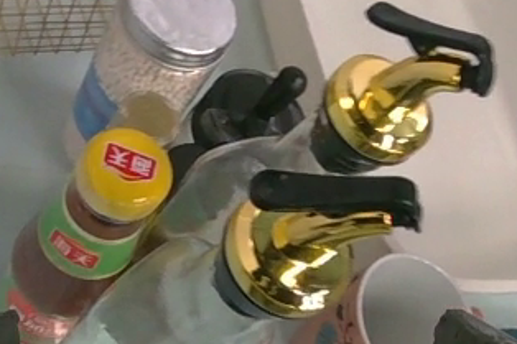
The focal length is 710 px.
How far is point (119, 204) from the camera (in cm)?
24.8
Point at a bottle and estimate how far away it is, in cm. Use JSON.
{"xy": [168, 341], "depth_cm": 22.9}
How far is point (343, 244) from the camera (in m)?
0.179
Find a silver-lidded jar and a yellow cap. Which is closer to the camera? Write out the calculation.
Silver-lidded jar: at (173, 23), depth ≈ 33.7 cm
Yellow cap: at (124, 165), depth ≈ 24.9 cm
Compare the depths: 24.9 < 33.7
Answer: yellow cap
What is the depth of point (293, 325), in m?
0.474
